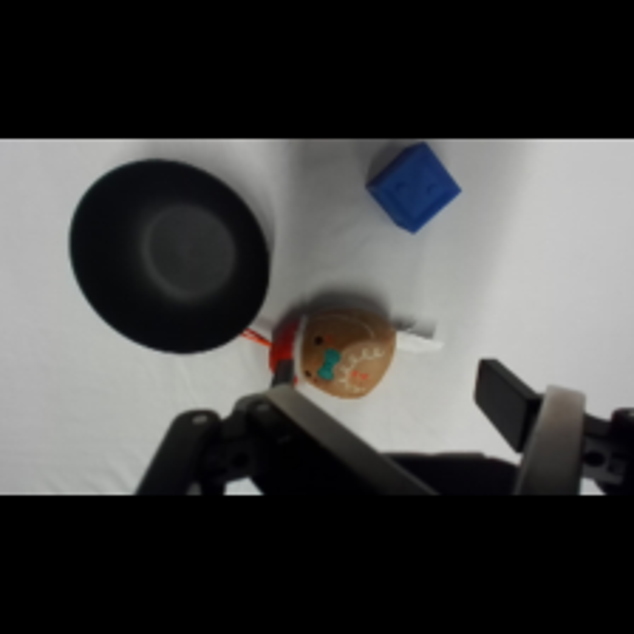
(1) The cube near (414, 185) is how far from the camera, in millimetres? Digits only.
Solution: 300
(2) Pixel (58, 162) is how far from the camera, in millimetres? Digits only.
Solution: 328
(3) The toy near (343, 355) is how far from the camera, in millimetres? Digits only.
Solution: 329
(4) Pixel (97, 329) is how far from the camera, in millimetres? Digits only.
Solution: 391
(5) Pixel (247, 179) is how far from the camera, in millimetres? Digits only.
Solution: 339
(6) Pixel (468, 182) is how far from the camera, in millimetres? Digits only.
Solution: 350
